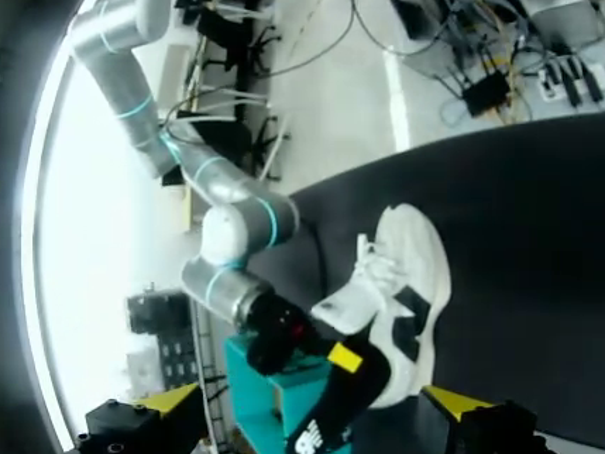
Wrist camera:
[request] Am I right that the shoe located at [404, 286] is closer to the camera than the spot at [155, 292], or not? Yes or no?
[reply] yes
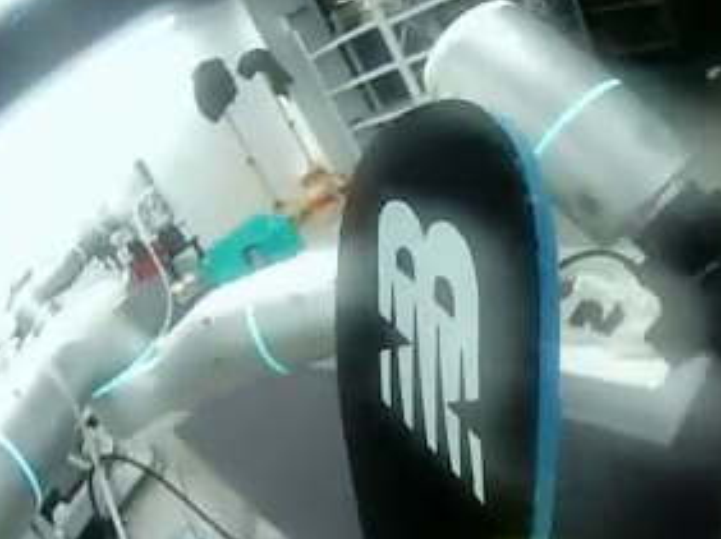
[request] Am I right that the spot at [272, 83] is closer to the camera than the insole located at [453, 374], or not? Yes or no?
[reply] no
